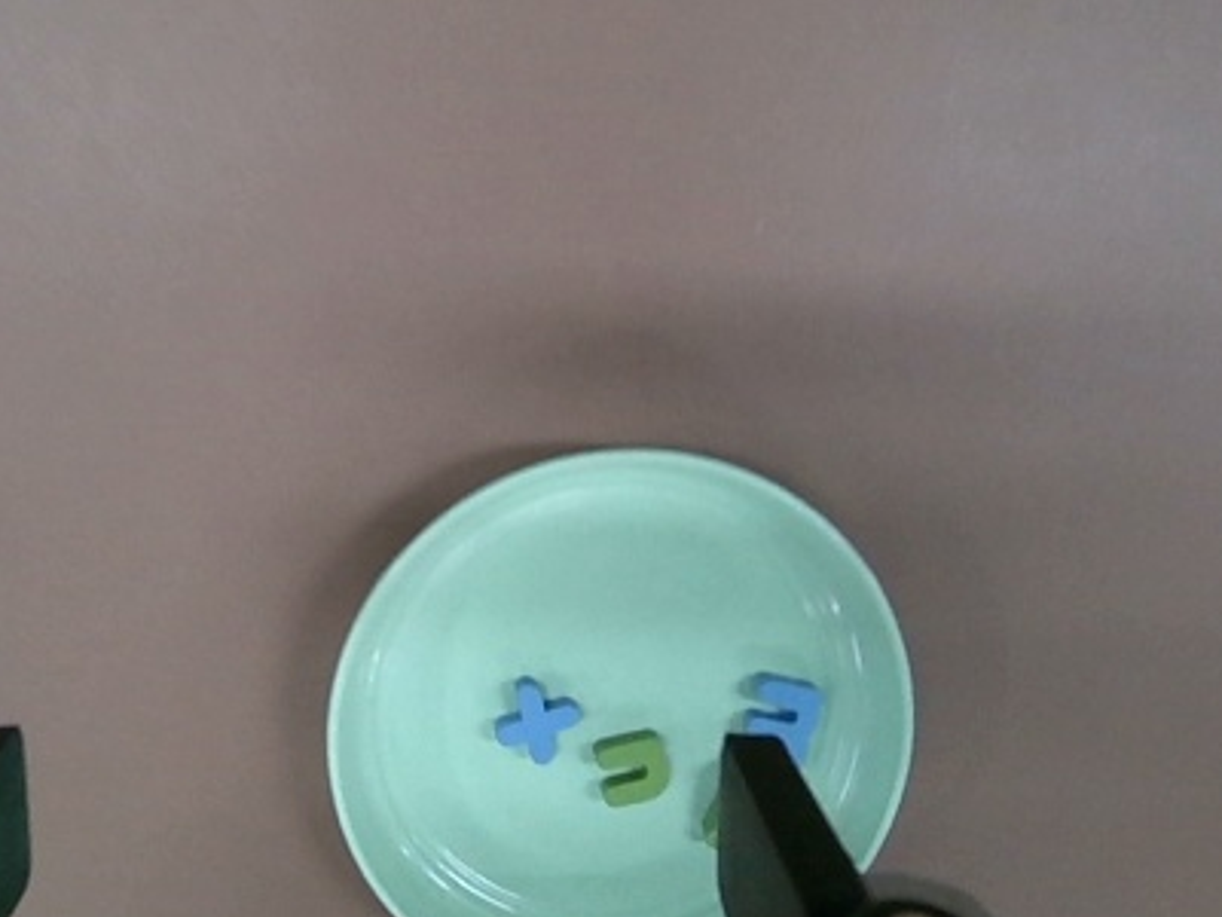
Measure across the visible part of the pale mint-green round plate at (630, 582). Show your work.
Actual size ~ 19.9 cm
Edges: (398, 915), (835, 528)
Apparent size = sqrt((835 - 398)**2 + (915 - 528)**2) = 584 px
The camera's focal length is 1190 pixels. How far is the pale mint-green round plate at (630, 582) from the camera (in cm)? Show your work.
Depth = focal length * actual size / apparent size = 1190 * 19.9 / 584 = 40.5 cm
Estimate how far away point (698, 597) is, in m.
0.42
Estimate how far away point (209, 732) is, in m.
0.42
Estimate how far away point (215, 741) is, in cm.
42.1
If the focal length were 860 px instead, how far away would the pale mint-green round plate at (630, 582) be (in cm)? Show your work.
Depth = focal length * actual size / apparent size = 860 * 19.9 / 584 = 29.3 cm
